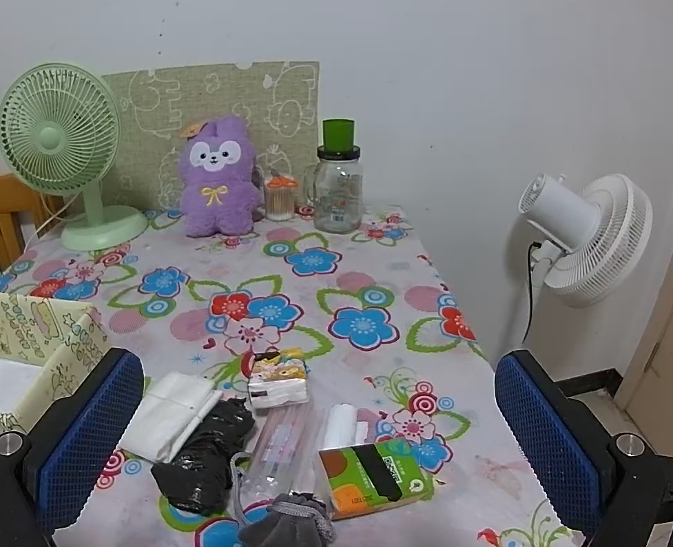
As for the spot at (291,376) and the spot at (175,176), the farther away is the spot at (175,176).
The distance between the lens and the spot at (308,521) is 24.4 centimeters.
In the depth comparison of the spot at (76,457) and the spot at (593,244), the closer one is the spot at (76,457).
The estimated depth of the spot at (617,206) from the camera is 66.8 centimeters.
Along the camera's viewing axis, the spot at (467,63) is 72.9 centimeters out.
